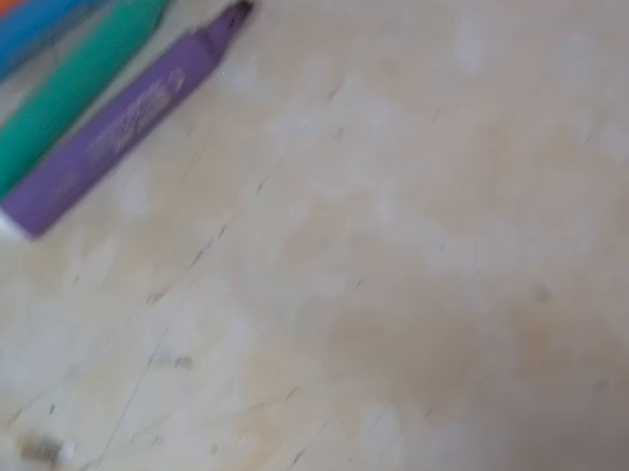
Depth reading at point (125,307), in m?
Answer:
approximately 0.224 m
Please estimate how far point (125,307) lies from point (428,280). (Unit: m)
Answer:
approximately 0.109 m
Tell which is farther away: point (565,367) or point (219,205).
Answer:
point (219,205)
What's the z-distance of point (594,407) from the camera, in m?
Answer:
approximately 0.181 m
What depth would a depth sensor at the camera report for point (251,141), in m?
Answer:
approximately 0.241 m
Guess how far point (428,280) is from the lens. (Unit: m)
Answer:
approximately 0.207 m
